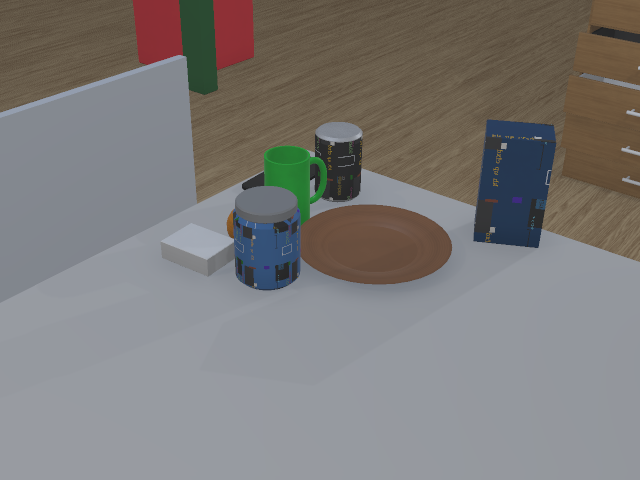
Query: Find the distance between point x=466, y=164 and the camera. [mm]
Result: Point x=466, y=164 has a depth from the camera of 2989 millimetres.
Query: how far away is the can near x=339, y=160 from the camera in this shot
[mm]
Result: In this image, the depth of the can near x=339, y=160 is roughly 1265 millimetres.
Query: Find the depth of the box near x=198, y=249. [mm]
Result: In this image, the depth of the box near x=198, y=249 is roughly 1121 millimetres.
Query: Measure the straight-line distance from the box near x=198, y=249 to the jar near x=266, y=237. [mm]
Result: Measured in 3D, the distance from the box near x=198, y=249 to the jar near x=266, y=237 is 129 millimetres.
Query: between the jar near x=266, y=237 and point x=320, y=130 which is further from camera
Result: In terms of distance to the camera, between the jar near x=266, y=237 and point x=320, y=130 the larger belongs to point x=320, y=130.
Query: Would you say point x=435, y=48 or point x=231, y=244 is farther from the camera?
Result: Out of point x=435, y=48 and point x=231, y=244, the one further from the camera is point x=435, y=48.
Query: Okay, point x=596, y=335 versus point x=265, y=178: which one's closer to the camera?
Result: Of the two, point x=596, y=335 and point x=265, y=178, the one nearest the camera is point x=596, y=335.
